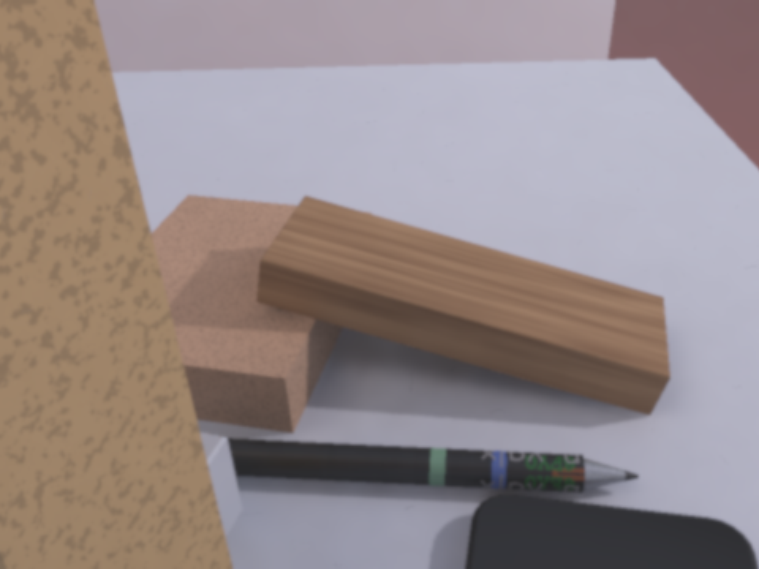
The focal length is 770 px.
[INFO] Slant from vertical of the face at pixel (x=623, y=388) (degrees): 0
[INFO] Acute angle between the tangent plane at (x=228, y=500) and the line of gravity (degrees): 0
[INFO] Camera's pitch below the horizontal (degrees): 35
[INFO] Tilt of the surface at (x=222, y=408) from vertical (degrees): 0
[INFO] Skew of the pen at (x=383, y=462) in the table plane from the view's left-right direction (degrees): 7
